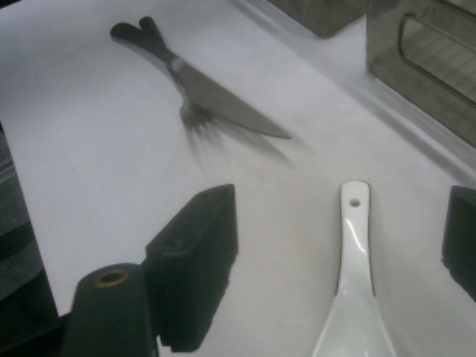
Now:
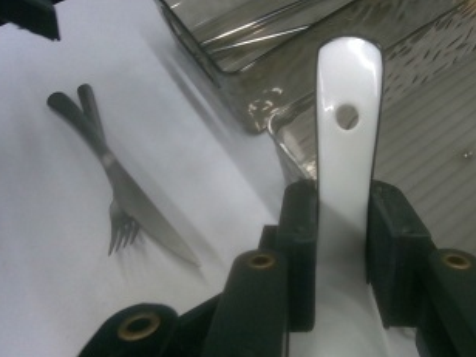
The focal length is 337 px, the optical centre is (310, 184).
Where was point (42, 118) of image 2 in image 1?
[106, 47]
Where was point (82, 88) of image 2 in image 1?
[144, 20]
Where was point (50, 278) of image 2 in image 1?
[122, 177]
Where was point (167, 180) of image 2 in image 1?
[239, 83]
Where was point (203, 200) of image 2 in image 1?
[279, 95]
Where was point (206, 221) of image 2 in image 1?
[285, 113]
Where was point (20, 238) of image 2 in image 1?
[89, 145]
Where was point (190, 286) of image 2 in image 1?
[277, 170]
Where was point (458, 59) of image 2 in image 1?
out of view
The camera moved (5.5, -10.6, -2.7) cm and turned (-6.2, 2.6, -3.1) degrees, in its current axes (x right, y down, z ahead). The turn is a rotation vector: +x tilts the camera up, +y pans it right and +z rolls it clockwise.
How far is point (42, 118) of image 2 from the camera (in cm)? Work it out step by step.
Match in image 1: (106, 47)
Lens distortion: small
Corrected for the turn = (106, 47) rotated by (6.2, -2.6, 3.1) degrees = (82, -15)
Disparity in y = -15 − 118 = -133 px
Pixels from centre = -15 − 184 = -199 px
Depth = (focal length × move down − pixels from centre × move ahead) ÷ disparity = (337 × (-10.6) − (-199) × (-2.7)) ÷ (-133) = (-3572.2 − 537.3) ÷ (-133) = -4109.5 ÷ (-133) = 30.9 cm
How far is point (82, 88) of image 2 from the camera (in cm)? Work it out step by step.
Match in image 1: (144, 20)
Lens distortion: small
Corrected for the turn = (144, 20) rotated by (6.2, -2.6, 3.1) degrees = (124, -43)
Disparity in y = -43 − 88 = -131 px
Pixels from centre = -43 − 184 = -227 px
Depth = (focal length × move down − pixels from centre × move ahead) ÷ disparity = (337 × (-10.6) − (-227) × (-2.7)) ÷ (-131) = (-3572.2 − 612.9) ÷ (-131) = -4185.1 ÷ (-131) = 31.9 cm
